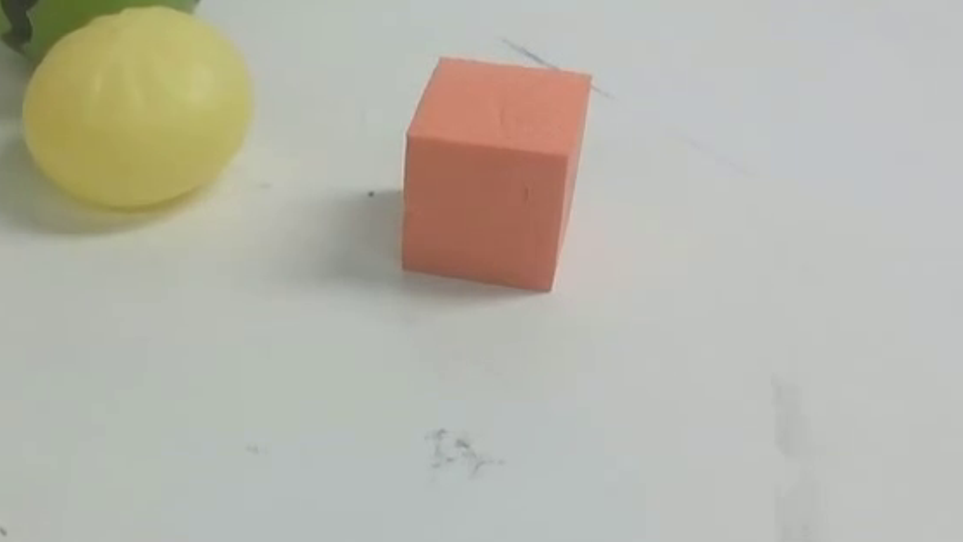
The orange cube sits 32.3 centimeters from the camera.
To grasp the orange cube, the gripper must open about 3.5 centimeters.
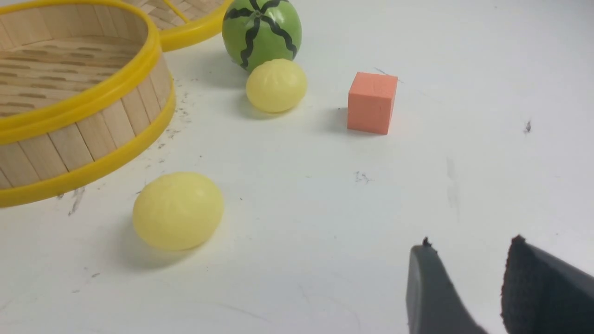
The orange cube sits 32.3 centimeters from the camera.
